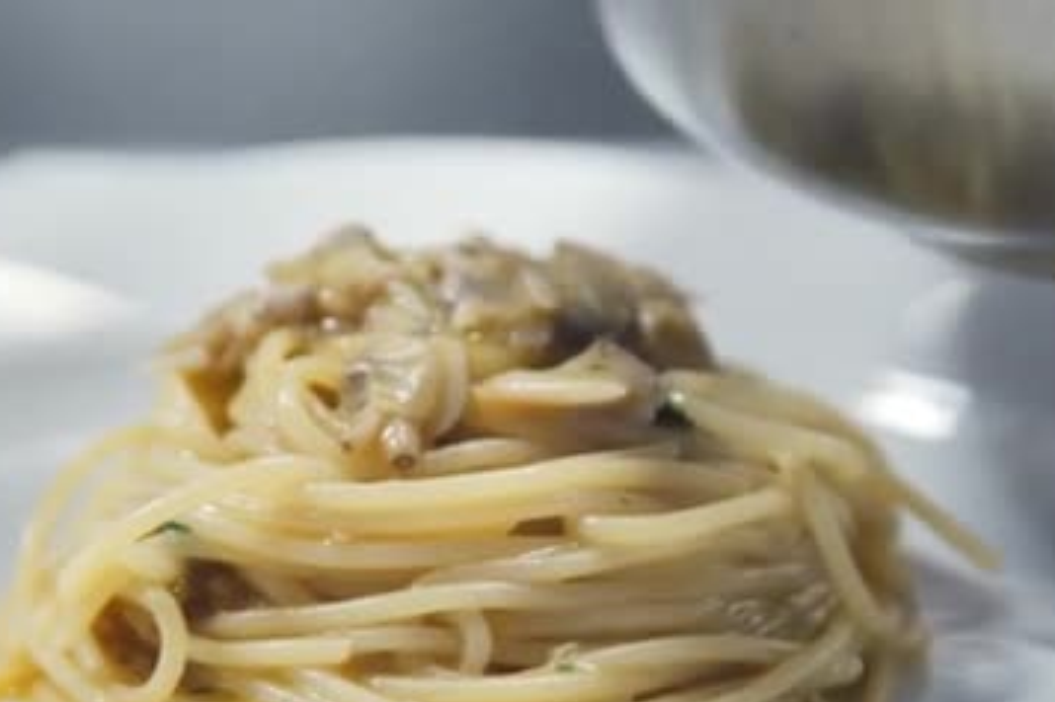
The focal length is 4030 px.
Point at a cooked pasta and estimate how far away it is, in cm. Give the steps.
Location: (457, 549)
Opposite edges: (22, 558), (973, 540)
Span in pixels = √((973 - 22)² + (558 - 540)²) = 951 px
True span ≈ 10.5 cm
Distance = focal length · true span / span in pixels = 4030 · 10.5 / 951 = 44.5 cm
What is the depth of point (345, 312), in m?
0.466
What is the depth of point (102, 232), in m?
0.566
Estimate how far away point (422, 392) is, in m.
0.443
